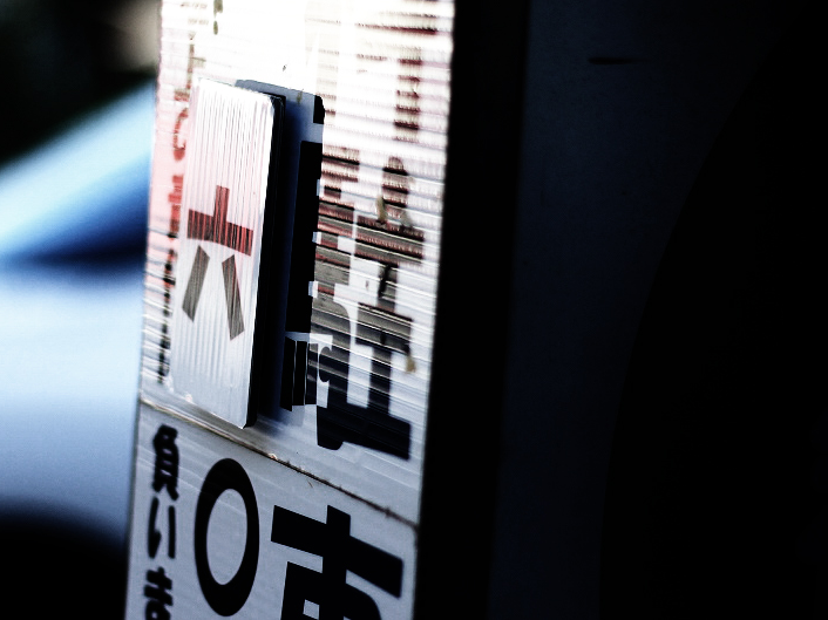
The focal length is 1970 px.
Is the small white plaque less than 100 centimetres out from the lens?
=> yes
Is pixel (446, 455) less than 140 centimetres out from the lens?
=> yes
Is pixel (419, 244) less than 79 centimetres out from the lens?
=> yes
